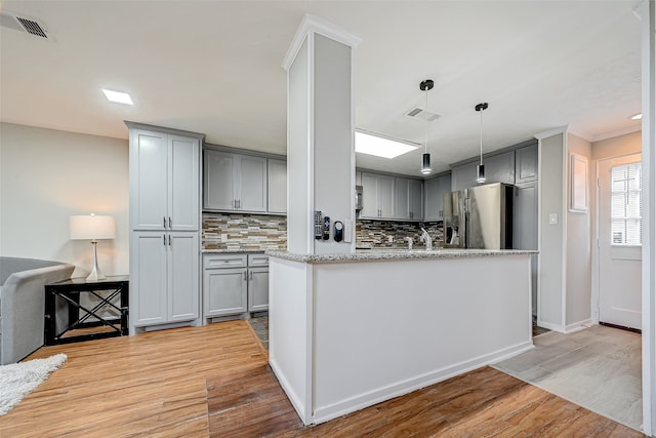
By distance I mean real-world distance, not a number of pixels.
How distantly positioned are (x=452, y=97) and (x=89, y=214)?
432cm

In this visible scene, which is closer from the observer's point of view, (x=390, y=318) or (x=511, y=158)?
(x=390, y=318)

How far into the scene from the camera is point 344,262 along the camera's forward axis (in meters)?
1.60

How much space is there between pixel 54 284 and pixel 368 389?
3244mm

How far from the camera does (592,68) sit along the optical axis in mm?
2006

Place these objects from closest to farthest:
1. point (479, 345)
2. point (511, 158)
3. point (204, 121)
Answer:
point (479, 345) < point (204, 121) < point (511, 158)

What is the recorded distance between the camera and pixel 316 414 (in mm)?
1525

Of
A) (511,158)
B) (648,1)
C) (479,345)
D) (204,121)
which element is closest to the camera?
(648,1)

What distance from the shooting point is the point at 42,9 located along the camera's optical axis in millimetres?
1526

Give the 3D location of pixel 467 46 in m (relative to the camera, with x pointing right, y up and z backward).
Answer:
(0.93, 1.15, -1.77)

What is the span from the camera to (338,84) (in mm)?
1682

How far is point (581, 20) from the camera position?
61.9 inches

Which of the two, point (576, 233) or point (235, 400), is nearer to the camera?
point (235, 400)

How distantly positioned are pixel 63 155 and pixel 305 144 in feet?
11.5

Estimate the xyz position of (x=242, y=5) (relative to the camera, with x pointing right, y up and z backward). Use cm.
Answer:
(-48, 119, -149)

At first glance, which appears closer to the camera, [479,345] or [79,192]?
[479,345]

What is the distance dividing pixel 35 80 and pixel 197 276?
2.29m

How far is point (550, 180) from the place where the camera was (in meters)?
3.21

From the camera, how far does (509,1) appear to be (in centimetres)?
145

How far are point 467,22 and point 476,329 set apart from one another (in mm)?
2183

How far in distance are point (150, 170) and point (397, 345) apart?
125 inches

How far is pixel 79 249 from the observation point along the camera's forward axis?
329cm

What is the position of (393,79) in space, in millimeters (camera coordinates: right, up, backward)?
(526, 1127, -2158)
